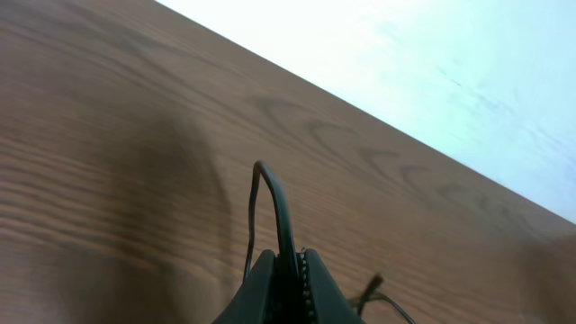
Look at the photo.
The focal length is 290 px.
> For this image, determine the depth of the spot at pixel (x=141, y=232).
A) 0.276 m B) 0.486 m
A)
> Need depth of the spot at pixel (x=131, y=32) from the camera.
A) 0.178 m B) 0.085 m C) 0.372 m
C)
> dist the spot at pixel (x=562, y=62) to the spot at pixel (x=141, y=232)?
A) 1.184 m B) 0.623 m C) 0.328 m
B)
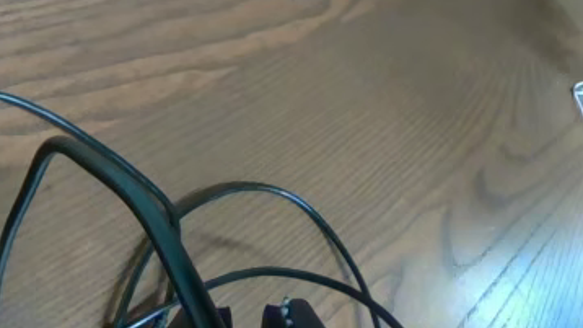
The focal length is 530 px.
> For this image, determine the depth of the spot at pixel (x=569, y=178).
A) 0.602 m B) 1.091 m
A)
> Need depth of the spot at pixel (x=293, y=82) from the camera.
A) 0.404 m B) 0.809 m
A)
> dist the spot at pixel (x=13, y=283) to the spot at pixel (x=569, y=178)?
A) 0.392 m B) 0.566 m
B)
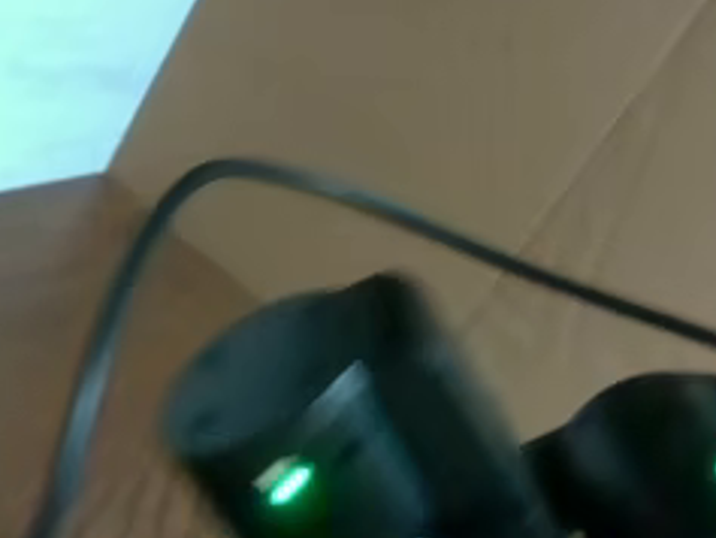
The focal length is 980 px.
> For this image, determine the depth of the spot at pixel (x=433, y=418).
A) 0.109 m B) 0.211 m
B)
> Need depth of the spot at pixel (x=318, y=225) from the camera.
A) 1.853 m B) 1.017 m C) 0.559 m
B)
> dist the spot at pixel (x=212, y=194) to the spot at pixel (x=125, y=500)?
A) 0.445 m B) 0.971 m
A)
